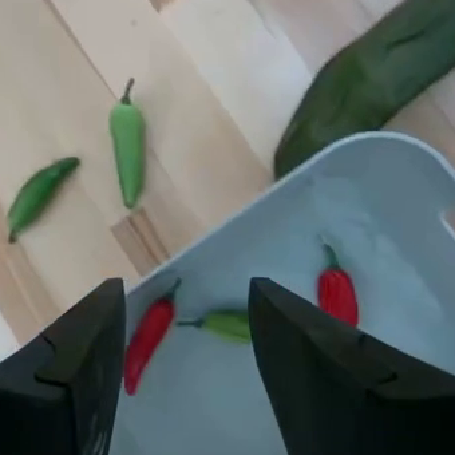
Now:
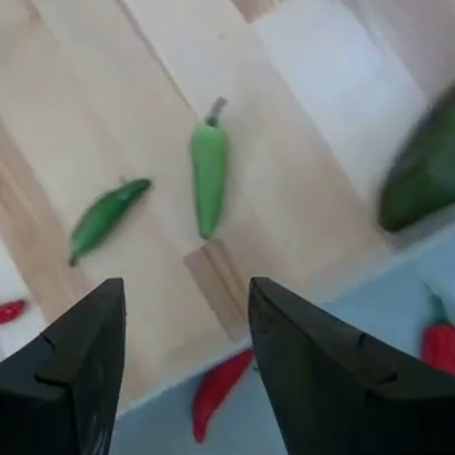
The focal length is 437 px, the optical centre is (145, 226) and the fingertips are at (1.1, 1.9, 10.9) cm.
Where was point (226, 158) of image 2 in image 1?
[142, 133]
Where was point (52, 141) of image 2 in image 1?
out of view
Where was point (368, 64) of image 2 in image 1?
[262, 46]
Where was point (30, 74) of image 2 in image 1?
out of view
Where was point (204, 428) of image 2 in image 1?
[136, 381]
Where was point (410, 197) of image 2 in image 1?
[296, 157]
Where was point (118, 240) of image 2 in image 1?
[51, 215]
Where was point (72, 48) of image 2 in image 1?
[2, 39]
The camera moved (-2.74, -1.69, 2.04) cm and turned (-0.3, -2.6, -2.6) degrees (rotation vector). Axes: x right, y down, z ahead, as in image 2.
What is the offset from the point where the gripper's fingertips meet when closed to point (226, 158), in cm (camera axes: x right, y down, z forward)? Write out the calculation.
Match in image 1: (142, 133)
Lens distortion: small
With the camera's turn undone = (142, 133) rotated by (0.3, 2.6, 2.6) degrees = (166, 131)
Disparity in x = 166 − 226 = -60 px
Pixels from centre = 166 − 145 = 21 px
Depth = (focal length × move right − pixels from centre × move ahead) / disparity = (437 × (-2.74) − 21 × 2.04) / (-60) = (-1197.38 − 42.84) / (-60) = -1240.22 / (-60) = 20.7 cm
Right of the camera = (x − centre x) × depth / focal length = (226 − 145) × 20.7 / 437 = 3.8 cm
Down from the camera = (y − centre y) × depth / focal length = (158 − 226) × 20.7 / 437 = -3.2 cm
Offset = (right, down, depth) − fingertips = (3.8, -3.2, 20.7) − (1.1, 1.9, 10.9) = (2.7, -5.1, 9.8) cm
Between the fingers? no
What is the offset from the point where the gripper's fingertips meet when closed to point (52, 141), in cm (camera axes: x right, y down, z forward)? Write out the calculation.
Match in image 1: out of view, so can't triangulate
Estimated depth ≈ 24.3 cm
Right of the camera = (x − centre x) × depth / focal length = (52 − 145) × 24.3 / 437 = -5.2 cm
Down from the camera = (y − centre y) × depth / focal length = (141 − 226) × 24.3 / 437 = -4.7 cm
Offset = (right, down, depth) − fingertips = (-5.2, -4.7, 24.3) − (1.1, 1.9, 10.9) = (-6.3, -6.6, 13.4) cm
Between the fingers? no
